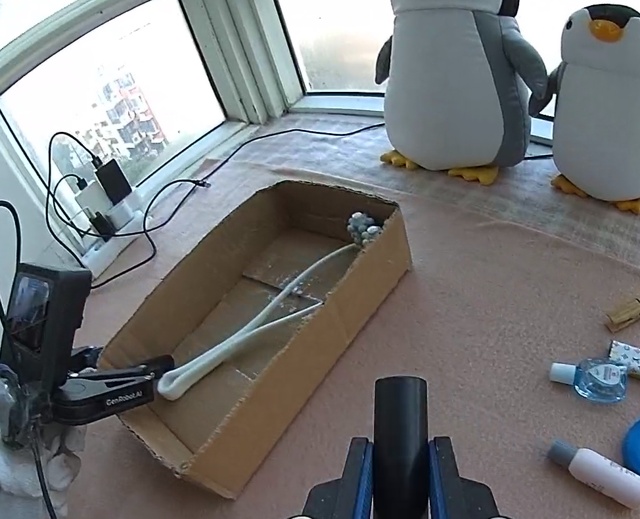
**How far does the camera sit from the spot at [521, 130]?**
393 millimetres.

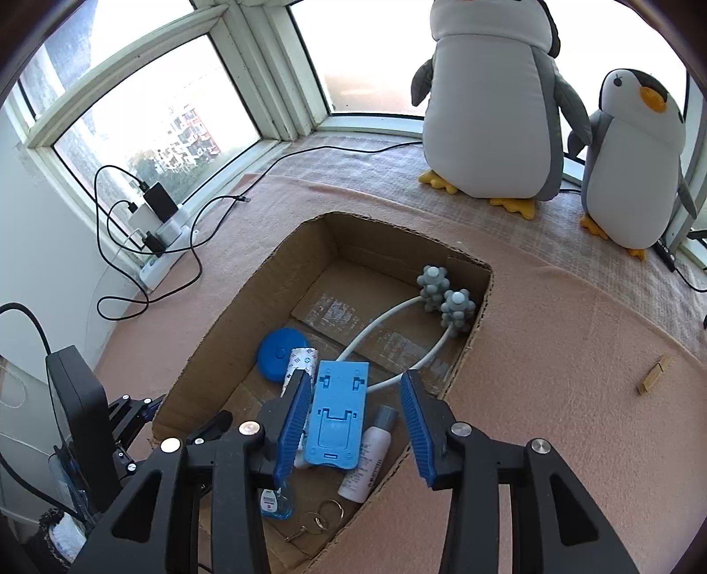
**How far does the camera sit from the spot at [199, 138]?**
400 millimetres.

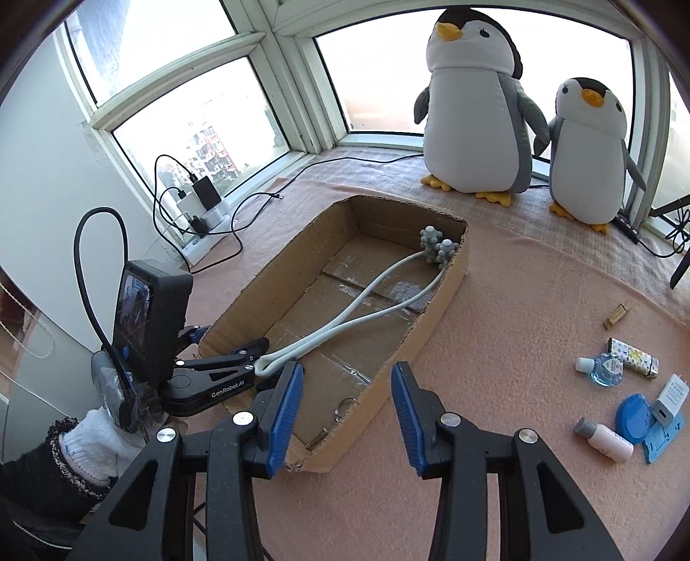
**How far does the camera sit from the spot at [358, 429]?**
190 millimetres.

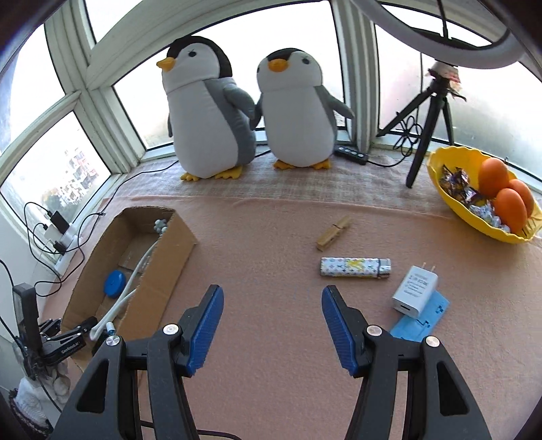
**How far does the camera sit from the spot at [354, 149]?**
367 millimetres.

